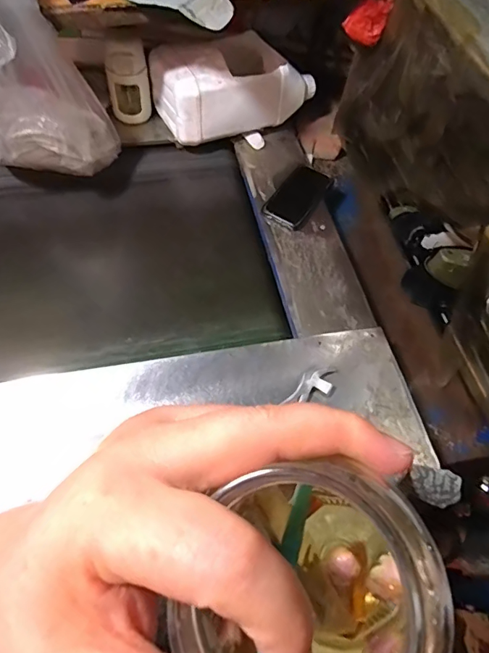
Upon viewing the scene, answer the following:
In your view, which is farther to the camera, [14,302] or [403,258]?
[403,258]

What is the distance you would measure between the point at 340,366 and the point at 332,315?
87mm

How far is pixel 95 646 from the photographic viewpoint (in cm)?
11.9

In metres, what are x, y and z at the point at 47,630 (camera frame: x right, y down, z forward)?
(-0.053, 0.082, 0.121)

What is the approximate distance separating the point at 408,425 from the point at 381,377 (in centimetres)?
7.5

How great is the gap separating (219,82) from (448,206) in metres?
0.481

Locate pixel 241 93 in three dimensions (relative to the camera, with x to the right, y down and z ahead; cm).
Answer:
(-0.5, -42.9, 81.2)

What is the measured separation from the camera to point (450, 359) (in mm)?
723

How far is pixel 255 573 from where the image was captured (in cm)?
10.5

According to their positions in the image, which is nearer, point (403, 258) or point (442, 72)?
point (442, 72)

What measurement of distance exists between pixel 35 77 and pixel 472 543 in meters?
1.070

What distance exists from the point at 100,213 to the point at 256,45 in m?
0.492

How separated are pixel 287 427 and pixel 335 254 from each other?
25.97 inches

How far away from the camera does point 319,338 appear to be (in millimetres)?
661

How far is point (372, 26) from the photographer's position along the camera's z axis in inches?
27.16

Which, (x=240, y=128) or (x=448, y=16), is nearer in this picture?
(x=448, y=16)

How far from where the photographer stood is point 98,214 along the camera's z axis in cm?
80.0

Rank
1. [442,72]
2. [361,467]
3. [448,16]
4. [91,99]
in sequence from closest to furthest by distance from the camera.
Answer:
[361,467]
[448,16]
[442,72]
[91,99]

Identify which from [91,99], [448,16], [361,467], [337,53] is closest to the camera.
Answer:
[361,467]

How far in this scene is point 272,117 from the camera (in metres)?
0.876

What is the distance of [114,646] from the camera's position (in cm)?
12.0

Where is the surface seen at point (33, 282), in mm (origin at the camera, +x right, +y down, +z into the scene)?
(-365, -77, 768)

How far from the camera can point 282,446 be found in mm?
138
